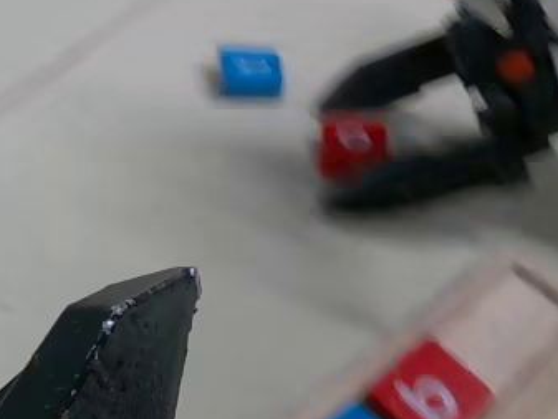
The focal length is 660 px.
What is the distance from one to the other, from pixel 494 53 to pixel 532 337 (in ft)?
0.35

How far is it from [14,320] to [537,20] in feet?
0.67

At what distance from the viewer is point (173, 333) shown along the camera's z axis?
0.308 feet

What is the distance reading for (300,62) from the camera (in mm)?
342

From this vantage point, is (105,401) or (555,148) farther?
(555,148)

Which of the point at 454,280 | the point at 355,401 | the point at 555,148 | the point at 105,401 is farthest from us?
the point at 555,148

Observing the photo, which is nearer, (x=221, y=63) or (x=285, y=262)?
(x=285, y=262)

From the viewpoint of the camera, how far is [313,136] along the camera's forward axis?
30.2 centimetres

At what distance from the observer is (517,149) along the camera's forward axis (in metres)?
0.24

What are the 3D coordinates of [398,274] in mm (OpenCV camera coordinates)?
(46, 25, 249)

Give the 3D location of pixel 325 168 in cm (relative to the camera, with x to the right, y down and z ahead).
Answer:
(2.0, -1.7, 27.9)

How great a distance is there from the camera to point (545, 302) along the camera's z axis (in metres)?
0.24

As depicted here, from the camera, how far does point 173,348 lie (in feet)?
0.31

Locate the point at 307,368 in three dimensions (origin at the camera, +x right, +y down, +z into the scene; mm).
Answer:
(10, 54, 218)

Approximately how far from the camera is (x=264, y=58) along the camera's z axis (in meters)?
0.32

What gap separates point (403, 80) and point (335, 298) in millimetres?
104

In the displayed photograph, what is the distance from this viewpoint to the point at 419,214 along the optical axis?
0.27m

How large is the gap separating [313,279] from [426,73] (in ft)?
0.34

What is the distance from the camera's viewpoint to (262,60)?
1.038 ft

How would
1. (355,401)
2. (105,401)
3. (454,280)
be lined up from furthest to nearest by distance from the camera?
(454,280)
(355,401)
(105,401)

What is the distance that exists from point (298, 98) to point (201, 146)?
0.06 meters

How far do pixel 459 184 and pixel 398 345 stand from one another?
0.07m

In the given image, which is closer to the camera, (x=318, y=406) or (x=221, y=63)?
(x=318, y=406)
